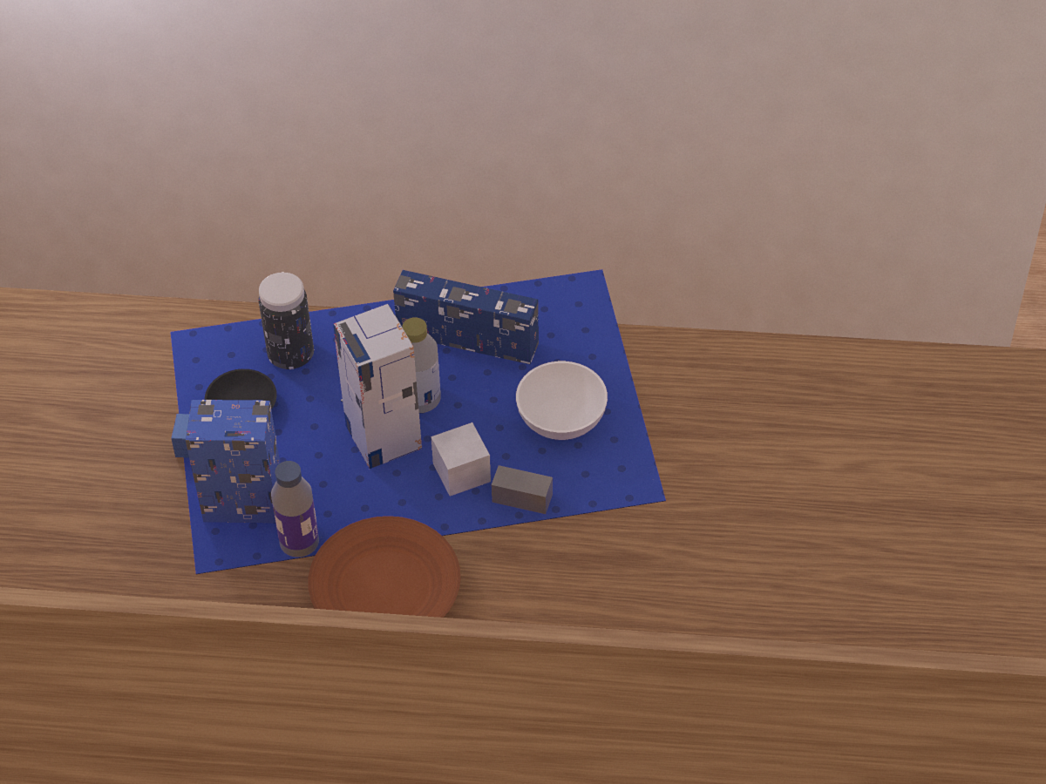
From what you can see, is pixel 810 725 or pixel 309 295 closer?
pixel 810 725

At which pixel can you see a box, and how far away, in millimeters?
(378,385), 2615 millimeters

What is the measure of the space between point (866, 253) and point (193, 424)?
111.9 cm

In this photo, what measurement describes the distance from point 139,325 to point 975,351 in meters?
1.094

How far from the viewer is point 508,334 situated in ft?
9.170

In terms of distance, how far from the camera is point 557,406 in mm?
2782

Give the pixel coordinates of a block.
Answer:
(522, 490)

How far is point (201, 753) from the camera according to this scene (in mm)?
2406

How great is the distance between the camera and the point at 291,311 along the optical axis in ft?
9.004

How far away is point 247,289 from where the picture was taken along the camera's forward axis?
3.394 metres

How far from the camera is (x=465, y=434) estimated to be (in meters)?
2.692

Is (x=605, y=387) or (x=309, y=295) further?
(x=309, y=295)

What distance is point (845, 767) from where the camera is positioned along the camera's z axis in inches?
90.70

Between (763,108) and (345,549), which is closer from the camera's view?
(345,549)

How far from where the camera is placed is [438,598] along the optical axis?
8.508 feet

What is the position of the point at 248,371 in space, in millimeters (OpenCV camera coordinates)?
(-351, -26, 2806)

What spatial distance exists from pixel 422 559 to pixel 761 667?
1.946ft

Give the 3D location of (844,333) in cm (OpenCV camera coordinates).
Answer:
(49.1, -9.0, 334.8)

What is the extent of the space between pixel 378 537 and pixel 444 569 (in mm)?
94
